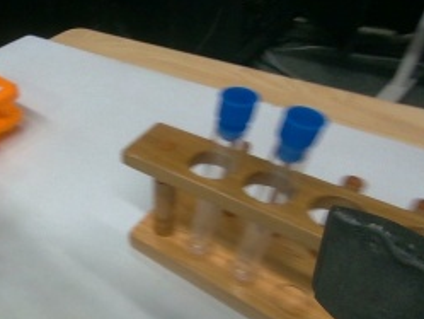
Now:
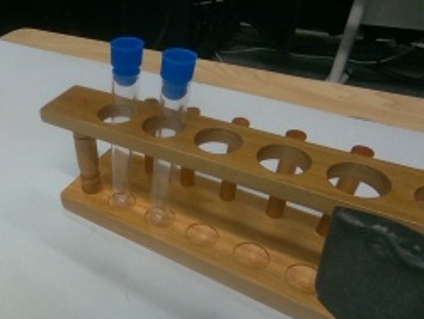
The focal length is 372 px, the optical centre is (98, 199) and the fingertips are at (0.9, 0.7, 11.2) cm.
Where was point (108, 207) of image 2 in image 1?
[182, 254]
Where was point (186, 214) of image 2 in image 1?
[272, 271]
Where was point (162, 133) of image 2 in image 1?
[268, 197]
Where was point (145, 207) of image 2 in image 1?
[225, 258]
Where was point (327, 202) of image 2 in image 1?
out of view
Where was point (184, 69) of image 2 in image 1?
[309, 133]
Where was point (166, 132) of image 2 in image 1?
[270, 193]
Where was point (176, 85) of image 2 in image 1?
[295, 149]
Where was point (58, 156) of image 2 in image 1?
[126, 185]
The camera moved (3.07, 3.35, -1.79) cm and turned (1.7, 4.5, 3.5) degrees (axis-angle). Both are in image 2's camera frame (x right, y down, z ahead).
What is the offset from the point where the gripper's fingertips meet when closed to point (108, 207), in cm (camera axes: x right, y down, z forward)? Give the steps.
Match in image 1: (182, 254)
Lens distortion: small
With the camera's turn undone = (182, 254) rotated by (-1.7, -4.5, -3.5) degrees = (156, 260)
Disparity in y = 260 - 207 = 53 px
Pixels from centre = 260 - 199 = 61 px
Depth = (focal length * move down - pixels from centre * move ahead) / disparity = (372 * 3.35 - 61 * (-1.79)) / 53 = (1246.2 - (-109.19)) / 53 = 1355.39 / 53 = 25.6 cm
Right of the camera = (x - centre x) * depth / focal length = (108 - 98) * 25.6 / 372 = 0.7 cm
Down from the camera = (y - centre y) * depth / focal length = (207 - 199) * 25.6 / 372 = 0.6 cm
From the fingertips = (right, down, depth) - fingertips = (0.7, 0.6, 25.6) - (0.9, 0.7, 11.2) = (-0.2, -0.1, 14.4) cm
Between the fingers? no
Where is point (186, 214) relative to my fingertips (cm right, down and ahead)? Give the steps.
Match in image 1: (272, 271)
Lens distortion: small
With the camera's turn undone = (272, 271) rotated by (-1.7, -4.5, -3.5) degrees = (243, 270)
Disparity in x = 243 - 186 = 57 px
Pixels from centre = 243 - 98 = 145 px
Depth = (focal length * move right - pixels from centre * move ahead) / disparity = (372 * 3.07 - 145 * (-1.79)) / 57 = (1142.04 - (-259.55)) / 57 = 1401.59 / 57 = 24.6 cm
Right of the camera = (x - centre x) * depth / focal length = (186 - 98) * 24.6 / 372 = 5.8 cm
Down from the camera = (y - centre y) * depth / focal length = (214 - 199) * 24.6 / 372 = 1.0 cm
From the fingertips = (right, down, depth) - fingertips = (5.8, 1.0, 24.6) - (0.9, 0.7, 11.2) = (4.9, 0.3, 13.4) cm
Between the fingers? no
